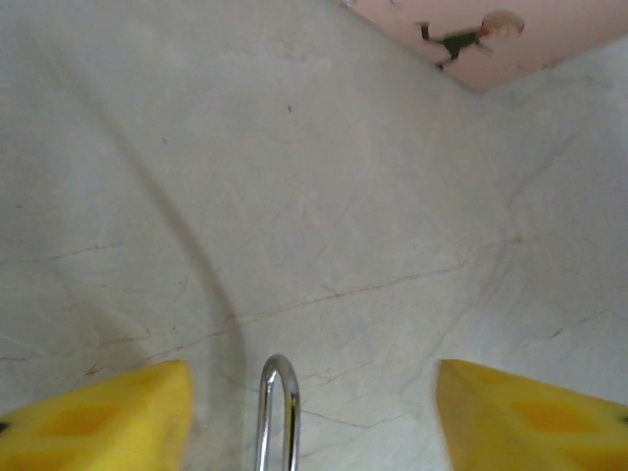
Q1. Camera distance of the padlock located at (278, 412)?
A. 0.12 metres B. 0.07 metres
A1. A

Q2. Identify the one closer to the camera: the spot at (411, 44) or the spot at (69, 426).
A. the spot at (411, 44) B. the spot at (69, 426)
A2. B

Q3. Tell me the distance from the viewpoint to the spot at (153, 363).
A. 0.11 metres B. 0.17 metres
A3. A

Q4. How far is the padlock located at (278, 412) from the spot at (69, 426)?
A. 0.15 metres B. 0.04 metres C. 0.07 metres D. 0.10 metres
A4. C

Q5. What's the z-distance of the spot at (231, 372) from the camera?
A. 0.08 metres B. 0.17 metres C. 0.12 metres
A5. C

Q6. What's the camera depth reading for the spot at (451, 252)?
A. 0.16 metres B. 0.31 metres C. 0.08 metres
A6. A

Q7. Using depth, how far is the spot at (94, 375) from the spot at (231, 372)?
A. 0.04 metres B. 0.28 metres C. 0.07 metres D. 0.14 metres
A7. A

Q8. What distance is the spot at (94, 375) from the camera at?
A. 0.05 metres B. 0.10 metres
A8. B

